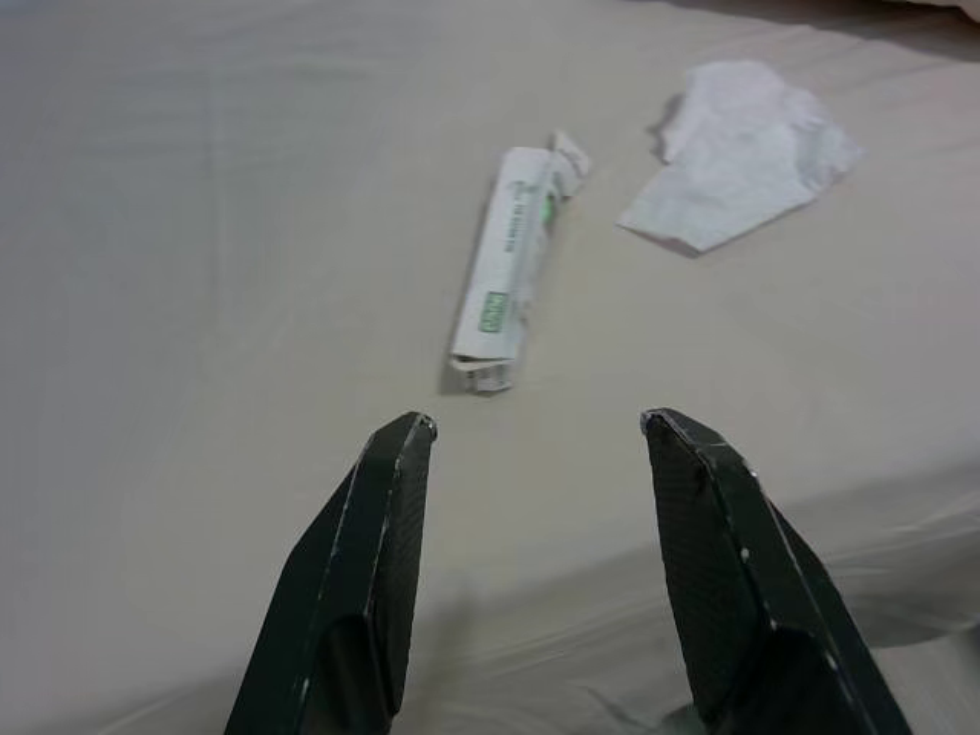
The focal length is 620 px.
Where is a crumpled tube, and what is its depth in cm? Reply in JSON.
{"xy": [515, 267], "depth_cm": 30.1}
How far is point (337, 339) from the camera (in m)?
0.336
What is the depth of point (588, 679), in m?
0.257
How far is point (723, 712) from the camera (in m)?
0.075
